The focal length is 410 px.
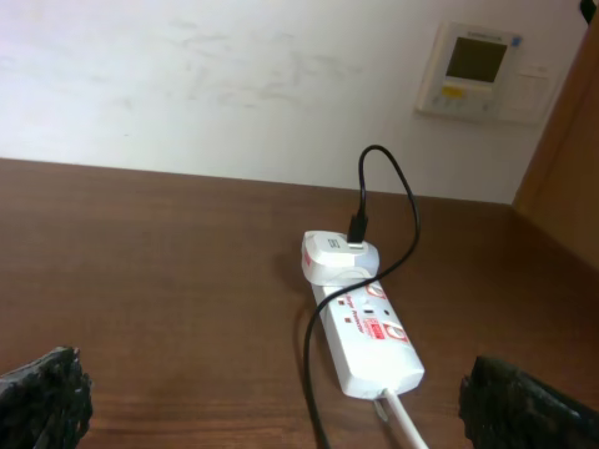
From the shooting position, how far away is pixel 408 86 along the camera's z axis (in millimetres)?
612

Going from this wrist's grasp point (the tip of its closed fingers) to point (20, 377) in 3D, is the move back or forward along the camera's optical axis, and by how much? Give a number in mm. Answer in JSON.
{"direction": "back", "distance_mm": 22}

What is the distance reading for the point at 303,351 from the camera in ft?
1.099

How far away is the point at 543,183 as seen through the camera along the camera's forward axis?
2.283 ft

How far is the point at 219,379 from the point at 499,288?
0.355 m

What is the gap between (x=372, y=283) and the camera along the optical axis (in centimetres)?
39.6

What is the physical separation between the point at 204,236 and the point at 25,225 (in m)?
0.191

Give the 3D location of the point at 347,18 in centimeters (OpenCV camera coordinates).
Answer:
(6.4, -27.9, 54.8)

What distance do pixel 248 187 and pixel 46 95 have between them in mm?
298

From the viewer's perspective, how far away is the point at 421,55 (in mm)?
593

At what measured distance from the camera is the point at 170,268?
0.401 m

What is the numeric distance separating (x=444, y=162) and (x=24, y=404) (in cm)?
69.7

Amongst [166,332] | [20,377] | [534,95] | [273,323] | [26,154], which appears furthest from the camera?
[534,95]

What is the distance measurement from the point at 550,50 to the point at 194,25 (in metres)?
0.530

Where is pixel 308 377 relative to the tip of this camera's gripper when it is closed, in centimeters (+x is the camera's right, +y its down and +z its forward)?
(1.2, 8.3, 21.8)

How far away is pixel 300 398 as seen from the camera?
296 mm

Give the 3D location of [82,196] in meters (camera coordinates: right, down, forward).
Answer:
(-0.273, -0.035, 0.495)

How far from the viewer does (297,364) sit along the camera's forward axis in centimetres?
32.5

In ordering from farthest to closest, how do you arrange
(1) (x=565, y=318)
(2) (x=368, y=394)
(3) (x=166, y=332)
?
(1) (x=565, y=318) > (3) (x=166, y=332) > (2) (x=368, y=394)

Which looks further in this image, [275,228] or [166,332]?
[275,228]

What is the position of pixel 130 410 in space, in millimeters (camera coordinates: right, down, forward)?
(-112, 123, 261)

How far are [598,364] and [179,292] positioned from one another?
403 mm

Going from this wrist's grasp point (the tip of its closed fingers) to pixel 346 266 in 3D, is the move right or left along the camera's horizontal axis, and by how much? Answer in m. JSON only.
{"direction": "right", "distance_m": 0.048}

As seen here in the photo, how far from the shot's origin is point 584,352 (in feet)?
1.342

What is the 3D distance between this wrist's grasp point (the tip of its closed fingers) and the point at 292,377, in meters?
0.233

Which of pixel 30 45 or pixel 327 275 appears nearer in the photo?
pixel 327 275
